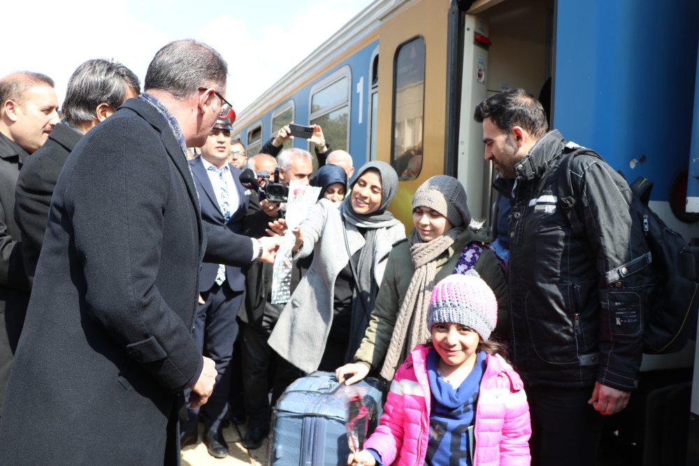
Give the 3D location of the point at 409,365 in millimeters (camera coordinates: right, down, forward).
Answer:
(221, 486, 2016)

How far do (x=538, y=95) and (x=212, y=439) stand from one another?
301 cm

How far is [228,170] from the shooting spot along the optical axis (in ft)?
11.9

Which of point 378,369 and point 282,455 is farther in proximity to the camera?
point 378,369

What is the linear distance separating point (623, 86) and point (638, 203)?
515 mm

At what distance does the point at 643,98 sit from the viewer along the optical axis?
85.0 inches

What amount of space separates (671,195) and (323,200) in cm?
176

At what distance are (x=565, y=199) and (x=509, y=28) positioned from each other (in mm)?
1753

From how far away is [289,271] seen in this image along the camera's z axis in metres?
2.79

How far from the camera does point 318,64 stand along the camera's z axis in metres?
5.74

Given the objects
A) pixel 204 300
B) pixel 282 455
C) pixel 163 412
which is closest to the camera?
pixel 163 412

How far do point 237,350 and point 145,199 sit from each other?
2791mm

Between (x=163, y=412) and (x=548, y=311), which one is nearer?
(x=163, y=412)

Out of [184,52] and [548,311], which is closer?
[184,52]

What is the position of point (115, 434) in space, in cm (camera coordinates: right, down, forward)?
(-59, 50, 138)

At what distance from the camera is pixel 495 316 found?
78.8 inches

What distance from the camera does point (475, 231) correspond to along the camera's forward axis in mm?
2646

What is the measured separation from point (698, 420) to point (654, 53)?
1372 millimetres

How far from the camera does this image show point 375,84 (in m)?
4.34

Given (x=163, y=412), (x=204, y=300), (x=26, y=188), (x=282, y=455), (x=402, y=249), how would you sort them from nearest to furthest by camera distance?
(x=163, y=412)
(x=26, y=188)
(x=282, y=455)
(x=402, y=249)
(x=204, y=300)

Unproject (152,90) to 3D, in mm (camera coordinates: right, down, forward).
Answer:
(-558, -403, 1558)

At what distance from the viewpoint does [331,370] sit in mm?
3115

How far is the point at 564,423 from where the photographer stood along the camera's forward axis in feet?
6.52
